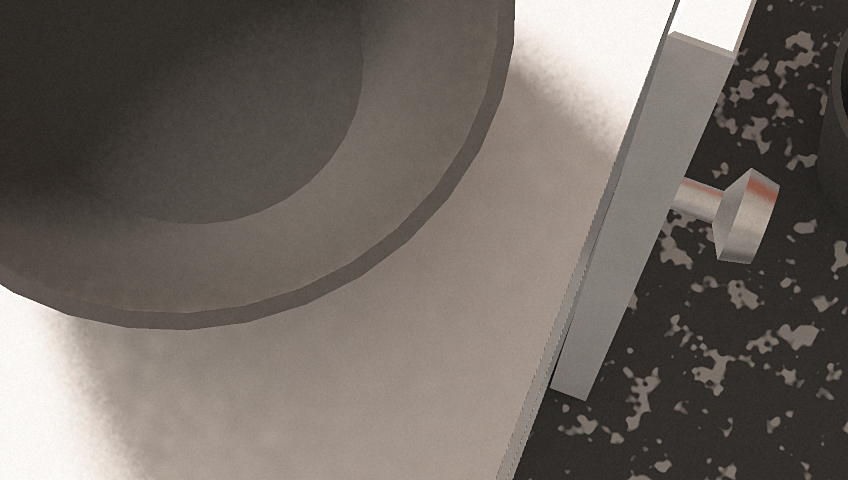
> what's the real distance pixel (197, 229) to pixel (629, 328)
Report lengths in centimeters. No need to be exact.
41 cm
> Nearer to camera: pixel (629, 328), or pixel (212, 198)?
pixel (212, 198)
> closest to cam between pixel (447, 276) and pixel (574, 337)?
pixel (447, 276)
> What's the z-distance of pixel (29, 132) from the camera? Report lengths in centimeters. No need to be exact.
40 cm
